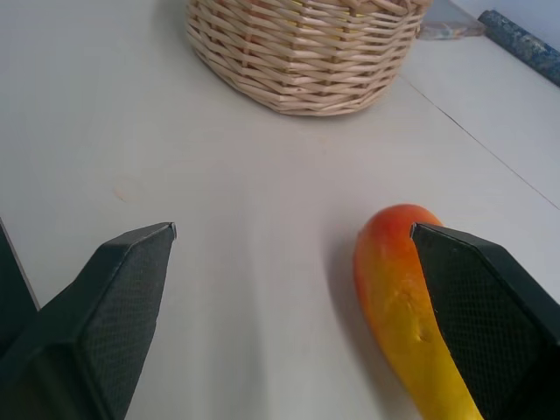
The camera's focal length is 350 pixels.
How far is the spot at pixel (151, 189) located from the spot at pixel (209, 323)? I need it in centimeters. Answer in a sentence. Between the spot at pixel (151, 189) and the spot at pixel (209, 323), the distance is 9 centimeters.
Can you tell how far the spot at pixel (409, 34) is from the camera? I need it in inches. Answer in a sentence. The distance from the camera to the spot at pixel (409, 34) is 10 inches.
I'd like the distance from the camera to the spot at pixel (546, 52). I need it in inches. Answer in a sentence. The spot at pixel (546, 52) sits 23 inches from the camera.
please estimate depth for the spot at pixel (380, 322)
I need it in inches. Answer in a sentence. Relative to the camera, the spot at pixel (380, 322) sits at a depth of 6 inches.
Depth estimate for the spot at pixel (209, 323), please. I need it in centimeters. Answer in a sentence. The spot at pixel (209, 323) appears at a camera distance of 17 centimeters.
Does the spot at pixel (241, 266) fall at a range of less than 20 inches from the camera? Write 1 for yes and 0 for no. 1
